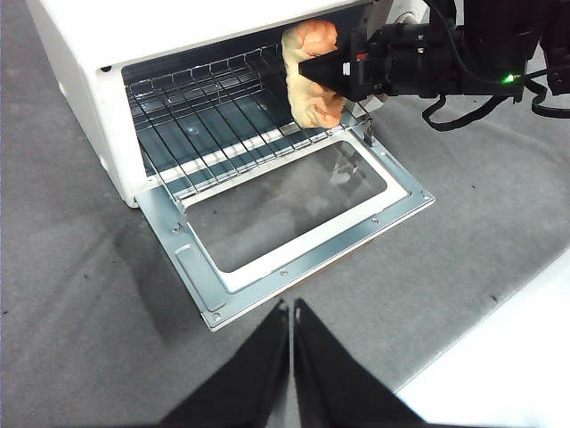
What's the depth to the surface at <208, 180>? 44.0 cm
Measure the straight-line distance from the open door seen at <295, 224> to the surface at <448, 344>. 20.5 cm
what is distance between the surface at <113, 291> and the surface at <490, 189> 47.8 cm
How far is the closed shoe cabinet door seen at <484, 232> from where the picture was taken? not in frame
